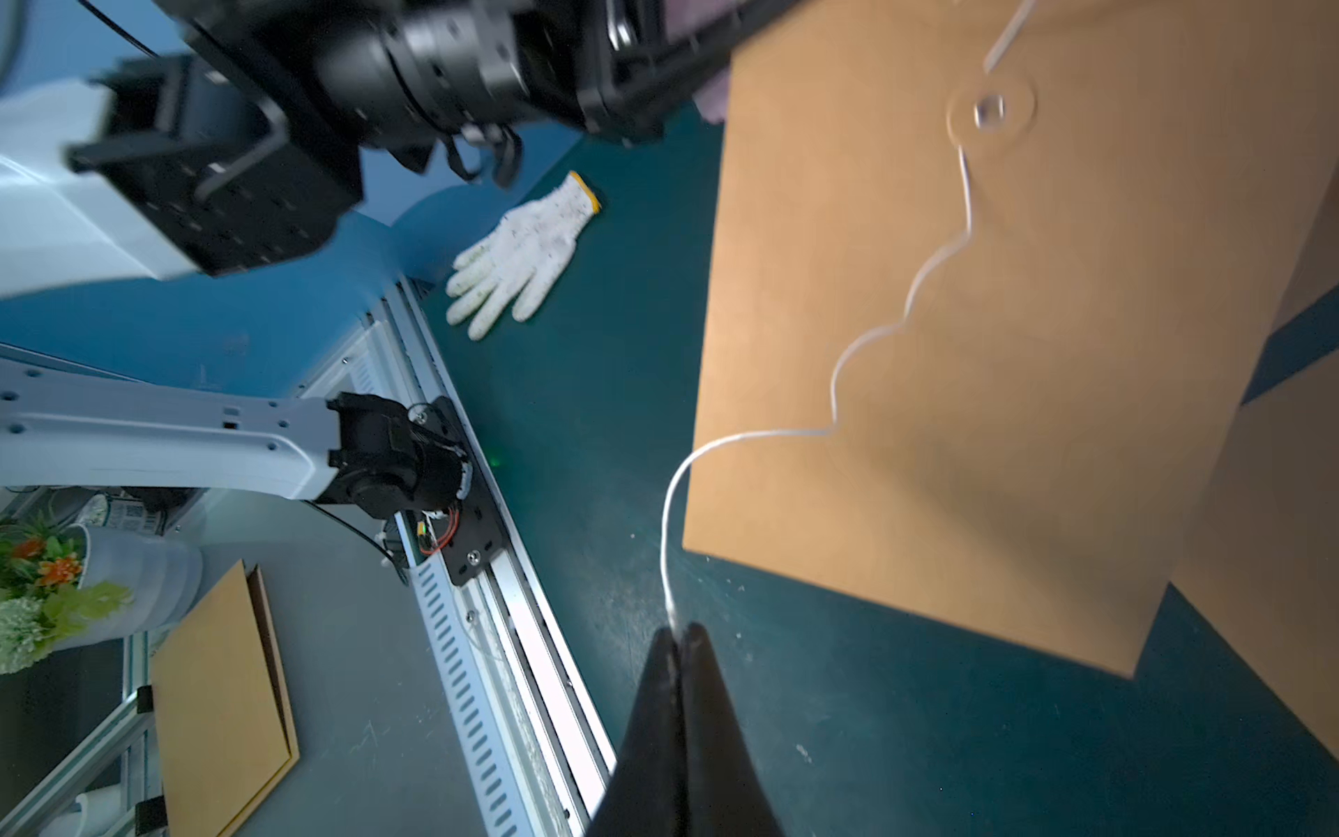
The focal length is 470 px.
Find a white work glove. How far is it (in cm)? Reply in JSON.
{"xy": [522, 254], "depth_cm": 58.9}
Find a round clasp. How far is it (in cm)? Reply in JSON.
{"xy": [989, 111], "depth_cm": 14.4}
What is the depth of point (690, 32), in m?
0.156
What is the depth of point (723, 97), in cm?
18.8
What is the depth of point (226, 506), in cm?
67.0
